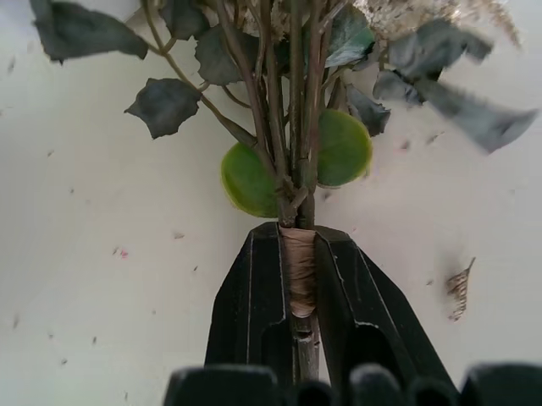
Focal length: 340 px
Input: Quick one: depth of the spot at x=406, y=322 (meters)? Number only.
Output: 0.064
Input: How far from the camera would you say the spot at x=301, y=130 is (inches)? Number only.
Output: 3.6
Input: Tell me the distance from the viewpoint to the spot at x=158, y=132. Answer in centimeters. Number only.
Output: 11.7
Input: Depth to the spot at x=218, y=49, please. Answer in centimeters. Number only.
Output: 9.8
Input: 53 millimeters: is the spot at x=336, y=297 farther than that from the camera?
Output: Yes
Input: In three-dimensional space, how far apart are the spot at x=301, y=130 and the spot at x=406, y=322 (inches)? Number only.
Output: 2.1
